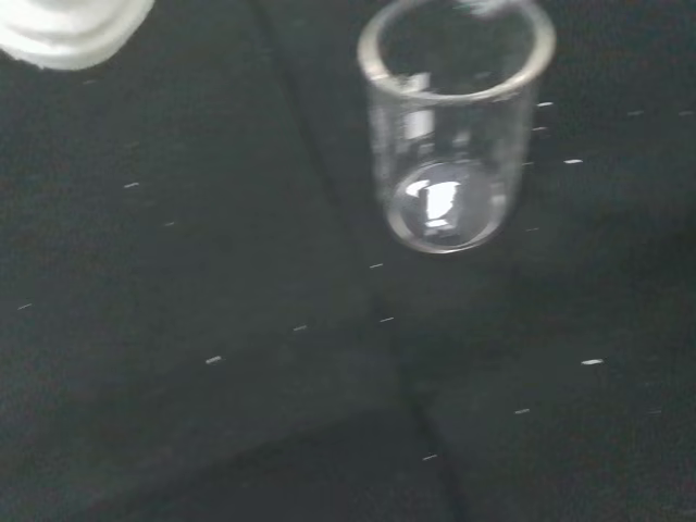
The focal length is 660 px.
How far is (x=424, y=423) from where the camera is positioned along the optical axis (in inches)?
10.60

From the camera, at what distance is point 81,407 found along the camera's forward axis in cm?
28.7

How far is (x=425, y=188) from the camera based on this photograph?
0.291m

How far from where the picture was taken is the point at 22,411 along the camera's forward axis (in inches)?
11.36

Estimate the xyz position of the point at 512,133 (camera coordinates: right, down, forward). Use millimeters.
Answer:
(67, -53, 275)

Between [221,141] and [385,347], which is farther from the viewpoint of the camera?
[221,141]

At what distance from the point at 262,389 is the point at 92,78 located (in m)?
0.242

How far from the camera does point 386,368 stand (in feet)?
0.934

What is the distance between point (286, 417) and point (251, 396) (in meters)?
0.018

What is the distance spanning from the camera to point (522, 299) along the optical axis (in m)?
0.298

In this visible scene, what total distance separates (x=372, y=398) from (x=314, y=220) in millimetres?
100

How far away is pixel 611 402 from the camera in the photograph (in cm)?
26.8

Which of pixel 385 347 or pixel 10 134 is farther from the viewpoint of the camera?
pixel 10 134

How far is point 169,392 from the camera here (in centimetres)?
28.7

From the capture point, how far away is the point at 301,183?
34.8 centimetres

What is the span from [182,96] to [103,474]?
223 millimetres

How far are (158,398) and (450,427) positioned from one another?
4.89 inches

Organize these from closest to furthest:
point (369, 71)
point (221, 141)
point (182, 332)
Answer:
point (369, 71) < point (182, 332) < point (221, 141)

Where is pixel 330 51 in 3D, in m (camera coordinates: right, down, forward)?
(-0.013, -0.128, 0.406)

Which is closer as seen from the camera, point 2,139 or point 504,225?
point 504,225

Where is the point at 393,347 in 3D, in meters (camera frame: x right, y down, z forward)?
(0.018, 0.037, 0.290)

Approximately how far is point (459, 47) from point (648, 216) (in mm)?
121

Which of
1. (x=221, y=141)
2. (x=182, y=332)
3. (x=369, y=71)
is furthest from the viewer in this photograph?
(x=221, y=141)
